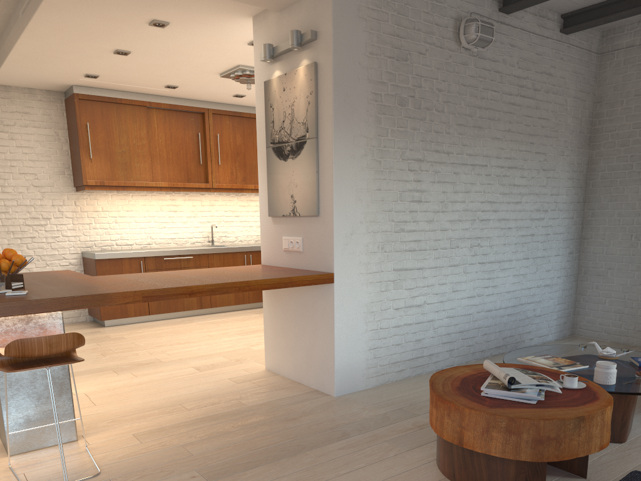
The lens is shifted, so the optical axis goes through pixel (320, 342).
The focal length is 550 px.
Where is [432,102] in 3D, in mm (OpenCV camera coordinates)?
(846, -1815, 4130)

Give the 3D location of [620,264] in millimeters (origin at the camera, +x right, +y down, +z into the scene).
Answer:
(3017, -780, 5486)

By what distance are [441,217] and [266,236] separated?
143cm

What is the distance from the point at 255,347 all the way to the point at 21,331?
2.78 meters

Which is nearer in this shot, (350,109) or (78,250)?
(350,109)

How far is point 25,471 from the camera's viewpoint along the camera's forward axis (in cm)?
291

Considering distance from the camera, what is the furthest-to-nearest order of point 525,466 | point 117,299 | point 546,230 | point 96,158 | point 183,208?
point 183,208
point 96,158
point 546,230
point 117,299
point 525,466

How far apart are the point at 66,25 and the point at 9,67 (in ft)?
5.38

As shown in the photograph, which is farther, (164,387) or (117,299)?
(164,387)

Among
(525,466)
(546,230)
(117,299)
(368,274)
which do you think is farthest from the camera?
(546,230)

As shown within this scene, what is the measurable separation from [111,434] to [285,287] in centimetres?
144

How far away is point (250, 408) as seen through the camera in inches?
151

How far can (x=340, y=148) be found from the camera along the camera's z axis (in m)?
3.70

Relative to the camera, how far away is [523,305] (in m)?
5.32

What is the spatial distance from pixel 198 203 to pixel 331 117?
15.1 ft

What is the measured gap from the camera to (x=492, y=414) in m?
2.41

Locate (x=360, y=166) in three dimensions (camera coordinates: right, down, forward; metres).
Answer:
(0.28, -1.23, 3.83)

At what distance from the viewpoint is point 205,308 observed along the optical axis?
751 centimetres

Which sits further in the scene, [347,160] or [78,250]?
[78,250]

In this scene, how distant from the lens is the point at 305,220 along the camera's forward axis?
403 centimetres

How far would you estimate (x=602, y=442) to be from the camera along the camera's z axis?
2.49 meters

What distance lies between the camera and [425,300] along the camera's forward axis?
4.46 meters

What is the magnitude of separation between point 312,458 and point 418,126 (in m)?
2.62
